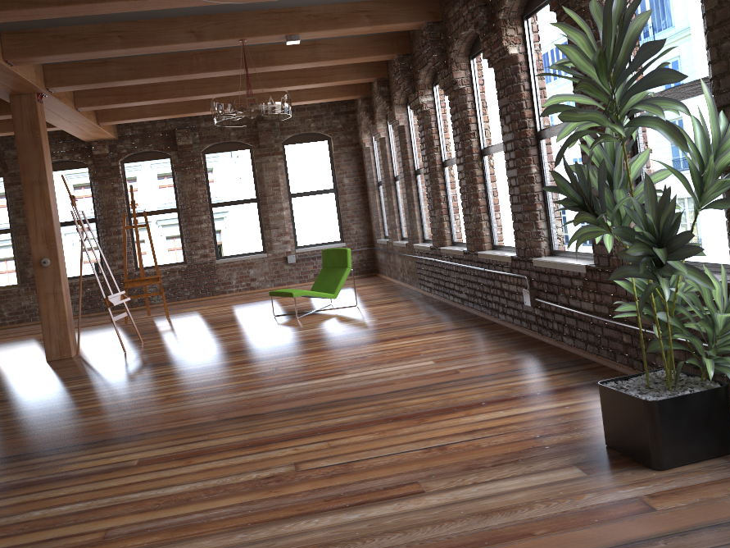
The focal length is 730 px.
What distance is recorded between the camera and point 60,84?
27.0 feet

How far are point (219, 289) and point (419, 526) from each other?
430 inches

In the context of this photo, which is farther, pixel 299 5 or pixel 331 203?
pixel 331 203

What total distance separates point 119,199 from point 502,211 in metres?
8.34

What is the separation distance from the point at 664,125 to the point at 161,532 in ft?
9.02

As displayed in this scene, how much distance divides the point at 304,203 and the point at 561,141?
860cm

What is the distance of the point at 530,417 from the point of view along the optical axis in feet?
13.6

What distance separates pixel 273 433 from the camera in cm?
447

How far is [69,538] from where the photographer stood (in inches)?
130

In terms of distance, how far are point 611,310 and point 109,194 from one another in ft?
34.1

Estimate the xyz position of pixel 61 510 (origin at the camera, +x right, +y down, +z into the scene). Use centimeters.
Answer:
(-150, 116, 364)

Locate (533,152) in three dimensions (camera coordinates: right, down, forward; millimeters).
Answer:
(1410, -1010, 6021)

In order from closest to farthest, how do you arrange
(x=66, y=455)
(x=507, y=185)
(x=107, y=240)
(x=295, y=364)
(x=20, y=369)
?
(x=66, y=455) < (x=295, y=364) < (x=507, y=185) < (x=20, y=369) < (x=107, y=240)

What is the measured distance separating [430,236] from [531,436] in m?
6.40

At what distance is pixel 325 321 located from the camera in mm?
8789

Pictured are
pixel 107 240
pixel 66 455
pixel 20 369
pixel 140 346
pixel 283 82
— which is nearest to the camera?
pixel 66 455

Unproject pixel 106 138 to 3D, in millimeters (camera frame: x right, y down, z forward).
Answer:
(-4532, -2372, 12553)

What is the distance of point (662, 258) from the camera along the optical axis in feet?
9.64

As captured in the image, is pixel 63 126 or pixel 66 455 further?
pixel 63 126

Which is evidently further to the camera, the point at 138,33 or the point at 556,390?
the point at 138,33

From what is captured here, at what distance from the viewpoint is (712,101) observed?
9.76 ft

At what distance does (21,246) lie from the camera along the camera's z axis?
506 inches

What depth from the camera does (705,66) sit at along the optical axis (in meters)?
3.84
